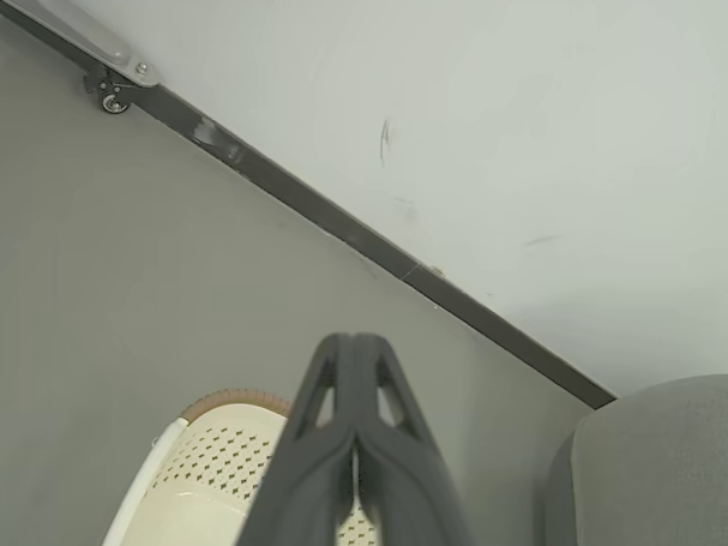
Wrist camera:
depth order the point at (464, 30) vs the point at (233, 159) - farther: The point at (233, 159).
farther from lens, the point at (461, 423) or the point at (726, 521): The point at (461, 423).
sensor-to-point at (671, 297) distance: 89.7 cm.
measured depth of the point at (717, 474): 58.1 cm.
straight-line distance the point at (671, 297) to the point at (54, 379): 85.0 cm.
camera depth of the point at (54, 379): 56.0 cm.
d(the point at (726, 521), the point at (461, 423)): 37.4 cm.
